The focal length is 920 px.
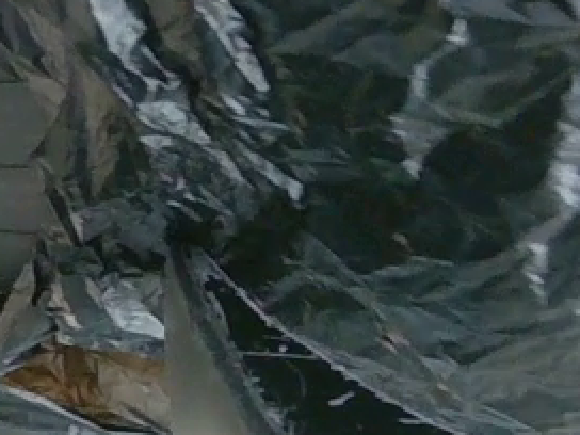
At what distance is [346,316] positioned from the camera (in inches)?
5.38

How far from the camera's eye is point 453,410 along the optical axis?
0.480ft

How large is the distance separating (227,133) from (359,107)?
0.017 m

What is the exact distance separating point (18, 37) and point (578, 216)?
0.075 meters

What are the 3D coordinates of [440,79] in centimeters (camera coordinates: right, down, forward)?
(1.7, -1.6, 11.3)

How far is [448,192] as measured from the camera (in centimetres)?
12.2

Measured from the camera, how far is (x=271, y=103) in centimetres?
11.9

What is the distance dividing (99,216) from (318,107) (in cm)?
3.9

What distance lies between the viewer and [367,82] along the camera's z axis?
0.115 meters

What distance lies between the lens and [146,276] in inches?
5.65

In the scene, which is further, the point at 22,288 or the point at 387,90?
the point at 22,288

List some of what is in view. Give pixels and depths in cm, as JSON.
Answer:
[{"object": "trash bags", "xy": [348, 20], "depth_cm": 11.1}]

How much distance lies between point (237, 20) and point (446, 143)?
0.097 ft

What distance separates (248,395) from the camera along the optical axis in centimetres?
9.1

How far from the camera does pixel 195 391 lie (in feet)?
0.361

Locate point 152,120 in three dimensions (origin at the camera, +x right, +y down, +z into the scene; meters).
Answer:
(-0.018, -0.013, 0.122)
